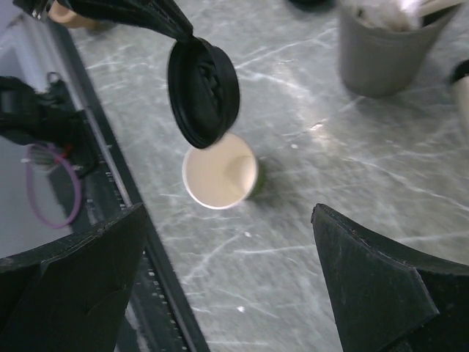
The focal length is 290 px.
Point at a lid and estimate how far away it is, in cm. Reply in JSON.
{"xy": [202, 80], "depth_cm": 24.7}
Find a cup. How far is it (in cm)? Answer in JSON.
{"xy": [222, 172], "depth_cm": 43.6}
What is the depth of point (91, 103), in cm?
53.6
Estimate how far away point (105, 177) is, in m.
0.508
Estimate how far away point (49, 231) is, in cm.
53.5
